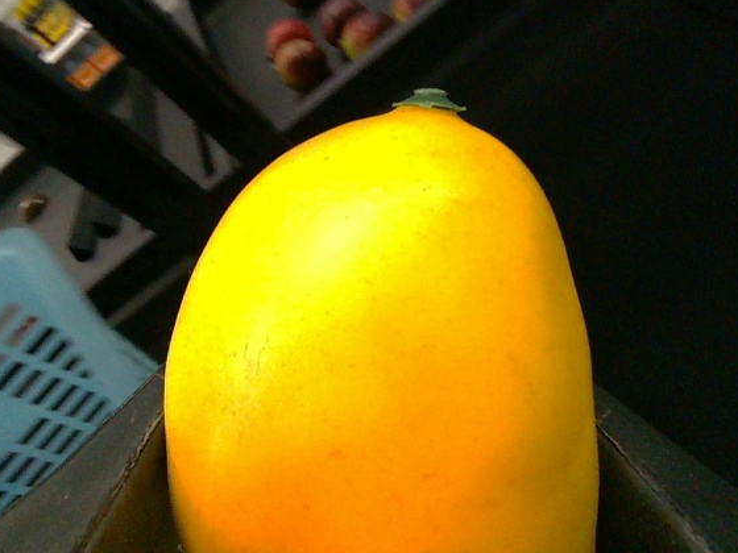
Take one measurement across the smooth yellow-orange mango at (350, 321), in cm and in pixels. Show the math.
Actual span ~ 5.7 cm
Edges: (175, 321), (584, 321)
Span in the image = 584 - 175 = 409 px
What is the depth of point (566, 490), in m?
0.063
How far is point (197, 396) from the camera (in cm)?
6.8
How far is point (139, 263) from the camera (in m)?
0.809
